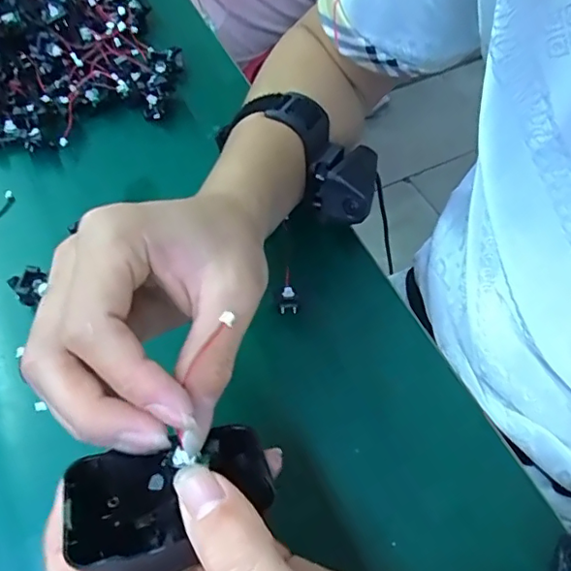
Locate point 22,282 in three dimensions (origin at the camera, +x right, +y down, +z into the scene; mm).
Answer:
(-149, -2, 319)

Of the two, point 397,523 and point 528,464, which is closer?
point 397,523

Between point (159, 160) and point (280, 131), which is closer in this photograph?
point (280, 131)

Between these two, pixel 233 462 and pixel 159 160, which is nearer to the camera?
pixel 233 462

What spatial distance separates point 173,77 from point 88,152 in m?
0.10

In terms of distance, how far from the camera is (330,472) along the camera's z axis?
296 millimetres

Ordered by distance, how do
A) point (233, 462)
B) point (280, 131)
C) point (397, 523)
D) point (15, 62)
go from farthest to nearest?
point (15, 62) > point (280, 131) > point (397, 523) > point (233, 462)

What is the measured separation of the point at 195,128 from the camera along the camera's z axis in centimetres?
43.9

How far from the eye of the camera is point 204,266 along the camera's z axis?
0.710ft

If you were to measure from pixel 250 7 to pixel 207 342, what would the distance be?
30.09 inches

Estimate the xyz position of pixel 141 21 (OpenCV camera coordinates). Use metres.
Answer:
(-0.125, -0.229, 0.491)

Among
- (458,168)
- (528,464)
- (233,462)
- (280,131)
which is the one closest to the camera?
(233,462)

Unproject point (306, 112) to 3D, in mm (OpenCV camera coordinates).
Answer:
(13, -104, 339)

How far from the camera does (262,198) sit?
27.9 cm

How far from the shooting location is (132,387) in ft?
0.59

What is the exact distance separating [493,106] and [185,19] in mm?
331

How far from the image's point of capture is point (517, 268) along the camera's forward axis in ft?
1.05

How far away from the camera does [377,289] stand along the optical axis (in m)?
0.36

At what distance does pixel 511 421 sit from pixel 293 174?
209 mm

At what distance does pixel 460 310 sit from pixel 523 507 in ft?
0.50

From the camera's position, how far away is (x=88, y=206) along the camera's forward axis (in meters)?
0.38

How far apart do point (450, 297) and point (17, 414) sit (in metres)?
0.30

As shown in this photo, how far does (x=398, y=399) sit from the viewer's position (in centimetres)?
33.4
